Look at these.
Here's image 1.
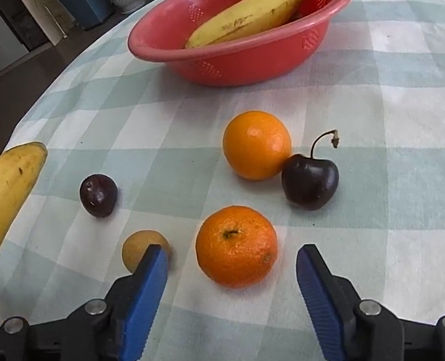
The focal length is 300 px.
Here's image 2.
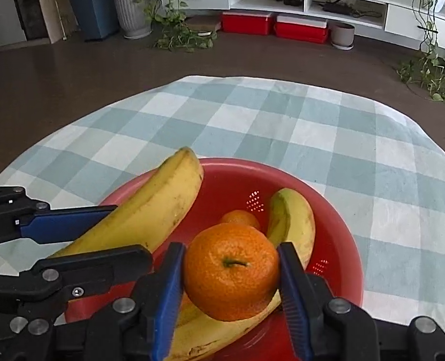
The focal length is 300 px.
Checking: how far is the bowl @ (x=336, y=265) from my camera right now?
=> 0.178 metres
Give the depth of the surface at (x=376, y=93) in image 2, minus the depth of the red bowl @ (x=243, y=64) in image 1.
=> 1.127 metres
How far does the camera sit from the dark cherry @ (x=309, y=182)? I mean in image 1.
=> 0.141 metres
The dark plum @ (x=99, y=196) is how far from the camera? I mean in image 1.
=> 0.188 metres
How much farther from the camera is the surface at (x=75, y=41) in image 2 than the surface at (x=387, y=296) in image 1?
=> 2.193 metres
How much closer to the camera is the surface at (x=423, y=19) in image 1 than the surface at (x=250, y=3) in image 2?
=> 1.532 metres
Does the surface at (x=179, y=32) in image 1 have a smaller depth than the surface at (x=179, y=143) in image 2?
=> yes
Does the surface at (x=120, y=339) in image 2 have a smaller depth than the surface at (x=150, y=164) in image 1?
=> yes
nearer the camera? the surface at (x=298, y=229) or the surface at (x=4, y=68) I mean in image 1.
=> the surface at (x=298, y=229)
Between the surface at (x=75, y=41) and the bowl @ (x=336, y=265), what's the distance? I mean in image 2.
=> 2.914 metres
